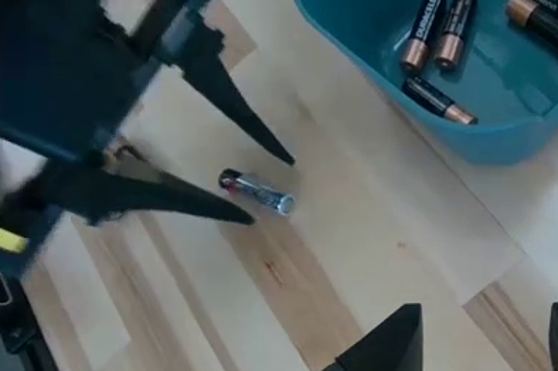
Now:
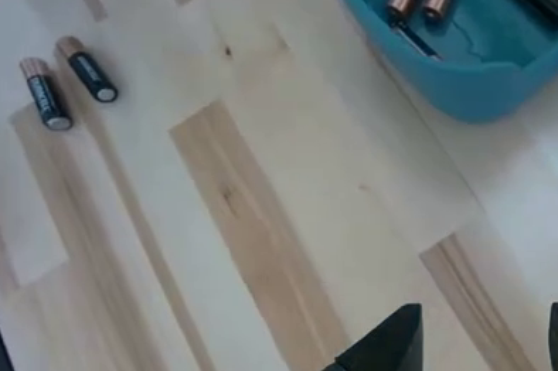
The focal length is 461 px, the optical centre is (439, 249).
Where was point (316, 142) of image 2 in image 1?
[348, 202]
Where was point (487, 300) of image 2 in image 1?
[537, 344]
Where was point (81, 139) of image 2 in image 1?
[132, 226]
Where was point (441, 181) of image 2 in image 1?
[475, 228]
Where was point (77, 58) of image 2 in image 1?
[123, 152]
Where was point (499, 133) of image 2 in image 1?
[527, 172]
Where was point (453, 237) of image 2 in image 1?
[496, 284]
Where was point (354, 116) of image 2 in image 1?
[382, 173]
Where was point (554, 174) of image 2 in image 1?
out of view
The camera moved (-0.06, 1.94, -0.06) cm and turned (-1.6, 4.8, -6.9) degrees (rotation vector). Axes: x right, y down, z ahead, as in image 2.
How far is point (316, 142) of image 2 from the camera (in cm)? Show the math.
Match in image 1: (348, 202)
Lens distortion: small
Without the rotation = (348, 202) rotated by (1.6, -4.8, 6.9) degrees = (314, 175)
Disparity in y = 175 − 142 = 33 px
Pixels from centre = 175 − 249 = -74 px
Depth = (focal length × move down − pixels from centre × move ahead) / disparity = (461 × 1.94 − (-74) × (-0.06)) / 33 = (894.34 − 4.44) / 33 = 889.9 / 33 = 27.0 cm
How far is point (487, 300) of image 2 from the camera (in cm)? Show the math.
Match in image 1: (537, 344)
Lens distortion: small
Without the rotation = (537, 344) rotated by (1.6, -4.8, 6.9) degrees = (486, 338)
Disparity in y = 338 − 300 = 38 px
Pixels from centre = 338 − 249 = 89 px
Depth = (focal length × move down − pixels from centre × move ahead) / disparity = (461 × 1.94 − 89 × (-0.06)) / 38 = (894.34 − (-5.34)) / 38 = 899.68 / 38 = 23.7 cm
